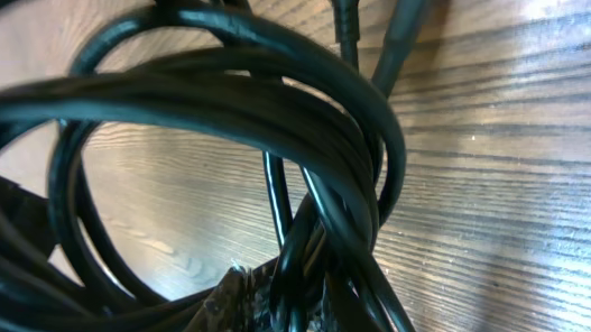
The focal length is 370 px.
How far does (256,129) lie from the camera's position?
0.266ft

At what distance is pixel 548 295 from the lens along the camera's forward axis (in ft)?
0.417

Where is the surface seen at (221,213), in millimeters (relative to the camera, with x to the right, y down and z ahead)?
(-59, 38, 293)

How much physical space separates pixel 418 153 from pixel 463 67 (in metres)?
0.037

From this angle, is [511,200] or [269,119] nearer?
[269,119]

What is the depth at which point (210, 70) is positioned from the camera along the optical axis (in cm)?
8.4

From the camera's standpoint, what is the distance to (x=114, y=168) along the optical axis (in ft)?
1.617

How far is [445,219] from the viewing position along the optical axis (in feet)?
0.479

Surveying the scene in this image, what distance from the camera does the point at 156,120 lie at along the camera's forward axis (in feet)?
0.249

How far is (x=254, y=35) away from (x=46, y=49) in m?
0.623

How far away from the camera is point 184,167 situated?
31.6 centimetres

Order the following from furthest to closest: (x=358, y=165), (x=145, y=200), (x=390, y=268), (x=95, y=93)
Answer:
(x=145, y=200) → (x=390, y=268) → (x=358, y=165) → (x=95, y=93)

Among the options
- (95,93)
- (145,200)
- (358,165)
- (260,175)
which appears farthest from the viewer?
(145,200)

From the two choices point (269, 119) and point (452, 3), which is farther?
point (452, 3)

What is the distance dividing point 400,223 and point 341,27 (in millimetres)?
89

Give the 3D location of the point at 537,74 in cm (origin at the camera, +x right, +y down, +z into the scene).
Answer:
(7.1, -2.7, 10.6)

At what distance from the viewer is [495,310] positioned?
145 millimetres

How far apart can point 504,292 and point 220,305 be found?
11.7 centimetres

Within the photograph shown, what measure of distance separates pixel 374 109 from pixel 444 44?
0.155 ft

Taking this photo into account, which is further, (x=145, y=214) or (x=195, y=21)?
(x=145, y=214)

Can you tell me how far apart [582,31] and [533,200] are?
0.053 metres

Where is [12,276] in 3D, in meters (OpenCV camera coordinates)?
(-0.065, 0.025, 0.083)

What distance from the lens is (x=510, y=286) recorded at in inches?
5.37
